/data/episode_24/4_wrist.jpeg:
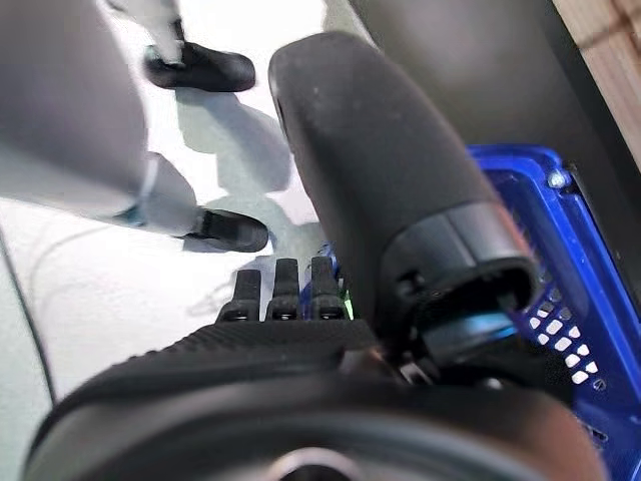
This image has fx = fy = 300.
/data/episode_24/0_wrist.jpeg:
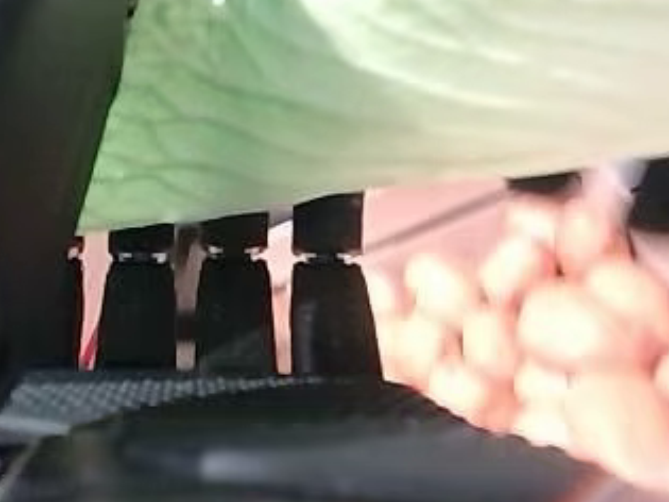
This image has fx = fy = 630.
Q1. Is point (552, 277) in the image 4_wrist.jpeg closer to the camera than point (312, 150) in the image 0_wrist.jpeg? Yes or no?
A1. no

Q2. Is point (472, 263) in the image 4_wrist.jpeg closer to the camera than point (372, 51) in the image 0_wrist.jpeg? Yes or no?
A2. yes

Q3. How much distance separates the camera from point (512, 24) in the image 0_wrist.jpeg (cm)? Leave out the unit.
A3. 9.7

